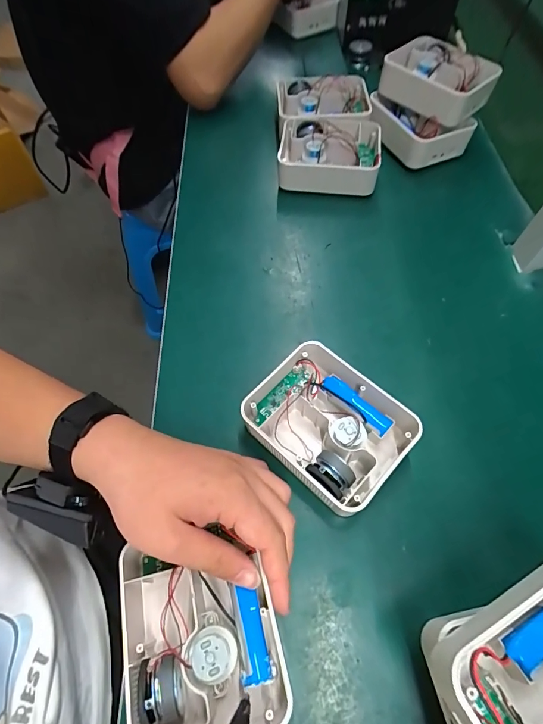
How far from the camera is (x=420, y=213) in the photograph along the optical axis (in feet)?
1.607

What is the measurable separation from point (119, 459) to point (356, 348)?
25.3cm

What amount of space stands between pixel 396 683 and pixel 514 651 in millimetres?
123

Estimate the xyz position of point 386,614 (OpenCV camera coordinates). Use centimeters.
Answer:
(8.6, 18.8, 28.8)

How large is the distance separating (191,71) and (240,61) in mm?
94

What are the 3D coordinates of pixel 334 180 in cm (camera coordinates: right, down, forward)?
(8.1, -23.2, 49.2)

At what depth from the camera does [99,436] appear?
27.4cm

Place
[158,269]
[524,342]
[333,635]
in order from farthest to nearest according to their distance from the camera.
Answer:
[158,269] > [524,342] > [333,635]

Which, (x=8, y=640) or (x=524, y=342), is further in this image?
(x=524, y=342)

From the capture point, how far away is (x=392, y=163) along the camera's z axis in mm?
526

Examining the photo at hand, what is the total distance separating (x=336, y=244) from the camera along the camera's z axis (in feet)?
1.536

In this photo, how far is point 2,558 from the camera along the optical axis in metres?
0.295

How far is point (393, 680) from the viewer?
27.2 centimetres

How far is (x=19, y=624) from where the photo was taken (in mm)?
298

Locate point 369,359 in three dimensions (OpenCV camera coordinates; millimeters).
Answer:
(102, -2, 401)

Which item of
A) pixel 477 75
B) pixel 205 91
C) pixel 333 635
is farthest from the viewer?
pixel 205 91

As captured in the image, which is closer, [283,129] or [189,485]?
[189,485]

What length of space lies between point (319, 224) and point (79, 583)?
48.1 cm

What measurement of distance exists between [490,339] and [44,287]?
4.914ft

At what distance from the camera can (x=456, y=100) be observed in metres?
0.485

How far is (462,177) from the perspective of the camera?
0.525 meters

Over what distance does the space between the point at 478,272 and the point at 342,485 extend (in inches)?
12.05
